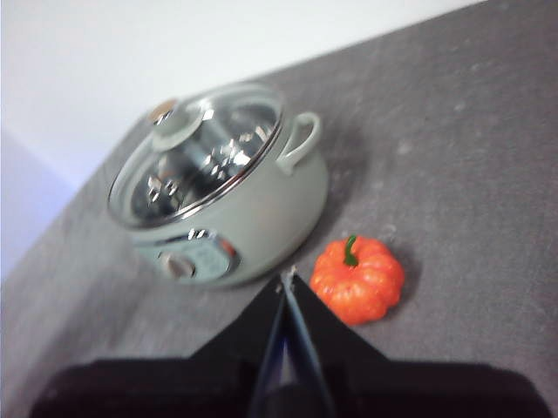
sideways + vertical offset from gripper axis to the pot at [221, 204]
6.0cm left, then 5.8cm down
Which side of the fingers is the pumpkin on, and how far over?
6.2cm right
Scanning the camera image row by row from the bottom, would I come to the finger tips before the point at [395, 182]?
yes
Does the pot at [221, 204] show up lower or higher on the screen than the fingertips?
higher
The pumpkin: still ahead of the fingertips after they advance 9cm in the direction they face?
yes
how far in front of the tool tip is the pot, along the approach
roughly 23.1cm
